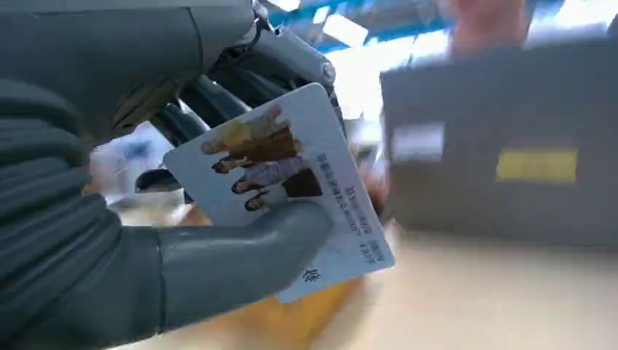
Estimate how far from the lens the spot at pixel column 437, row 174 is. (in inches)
roughly 14.4 inches
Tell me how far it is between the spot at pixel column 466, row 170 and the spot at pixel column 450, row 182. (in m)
roughly 0.022 metres
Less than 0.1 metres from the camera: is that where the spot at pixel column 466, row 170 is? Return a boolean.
false
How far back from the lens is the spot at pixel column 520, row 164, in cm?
roughly 32.0 centimetres
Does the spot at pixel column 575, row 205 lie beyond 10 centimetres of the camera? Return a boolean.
true
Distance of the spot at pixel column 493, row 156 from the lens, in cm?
roughly 33.2 centimetres
